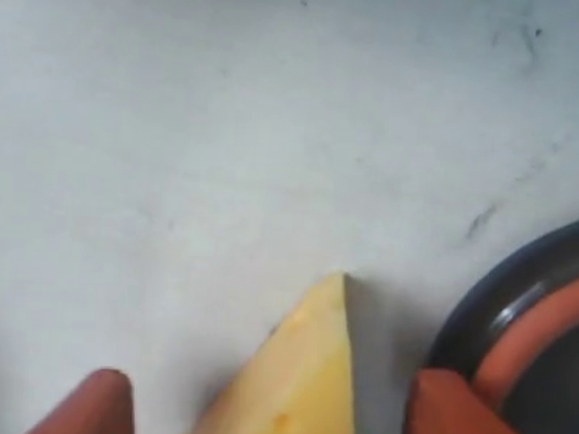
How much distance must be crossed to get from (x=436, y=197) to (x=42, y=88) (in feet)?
0.233

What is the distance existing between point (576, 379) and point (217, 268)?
0.067 meters

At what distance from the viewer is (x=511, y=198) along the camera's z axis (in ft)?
0.405

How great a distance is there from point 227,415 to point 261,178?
0.135 feet

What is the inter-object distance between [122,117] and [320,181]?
0.036 meters

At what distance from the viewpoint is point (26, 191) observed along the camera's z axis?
12.9cm

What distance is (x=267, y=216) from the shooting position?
12.7 cm

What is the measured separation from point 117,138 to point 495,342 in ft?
0.243

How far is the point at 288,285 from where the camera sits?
13.0 cm

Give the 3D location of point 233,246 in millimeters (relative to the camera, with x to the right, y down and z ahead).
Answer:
(-10, 5, 129)

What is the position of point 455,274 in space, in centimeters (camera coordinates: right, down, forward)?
(2.9, 1.0, 12.7)

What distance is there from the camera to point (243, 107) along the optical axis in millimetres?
123

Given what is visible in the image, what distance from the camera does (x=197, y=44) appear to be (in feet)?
0.397

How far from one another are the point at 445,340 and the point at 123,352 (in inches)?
2.35

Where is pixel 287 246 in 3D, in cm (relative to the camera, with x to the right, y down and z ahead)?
(0.0, 0.5, 12.8)

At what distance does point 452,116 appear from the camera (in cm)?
12.1

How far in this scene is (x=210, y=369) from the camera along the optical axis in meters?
0.134

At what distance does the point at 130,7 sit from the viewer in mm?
120

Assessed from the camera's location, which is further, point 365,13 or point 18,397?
point 18,397
